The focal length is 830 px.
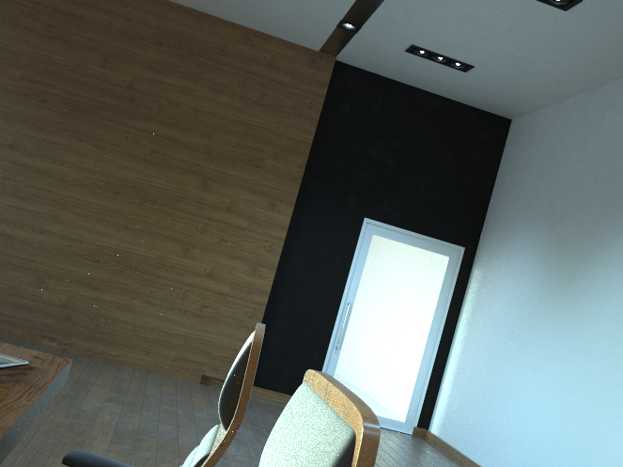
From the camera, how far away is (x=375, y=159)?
359 inches

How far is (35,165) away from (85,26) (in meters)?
1.49

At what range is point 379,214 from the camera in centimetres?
910

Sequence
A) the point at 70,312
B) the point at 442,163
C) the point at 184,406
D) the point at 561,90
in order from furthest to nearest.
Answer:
the point at 442,163, the point at 70,312, the point at 561,90, the point at 184,406

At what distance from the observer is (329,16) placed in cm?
773

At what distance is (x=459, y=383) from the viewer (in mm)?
8634

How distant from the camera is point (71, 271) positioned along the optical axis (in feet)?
27.8

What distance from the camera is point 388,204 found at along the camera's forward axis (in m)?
9.13

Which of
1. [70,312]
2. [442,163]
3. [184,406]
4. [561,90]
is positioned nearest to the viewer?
[184,406]

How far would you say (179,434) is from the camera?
593 centimetres

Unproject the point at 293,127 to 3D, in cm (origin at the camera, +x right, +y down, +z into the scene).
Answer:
(-19, -112, 887)

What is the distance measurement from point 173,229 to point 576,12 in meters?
4.51

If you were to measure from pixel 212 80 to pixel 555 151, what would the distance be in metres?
3.55

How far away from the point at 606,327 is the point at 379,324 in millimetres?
3317

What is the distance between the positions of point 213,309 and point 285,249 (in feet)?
3.25

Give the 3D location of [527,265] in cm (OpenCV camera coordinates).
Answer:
(206, 30, 785)

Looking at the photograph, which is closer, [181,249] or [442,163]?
[181,249]

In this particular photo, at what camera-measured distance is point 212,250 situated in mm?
8696

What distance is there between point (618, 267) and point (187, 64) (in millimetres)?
4808

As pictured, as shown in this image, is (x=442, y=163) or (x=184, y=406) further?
(x=442, y=163)

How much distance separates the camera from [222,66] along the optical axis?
876 centimetres

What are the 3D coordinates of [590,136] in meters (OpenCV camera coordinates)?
(2.48, -0.86, 7.33)
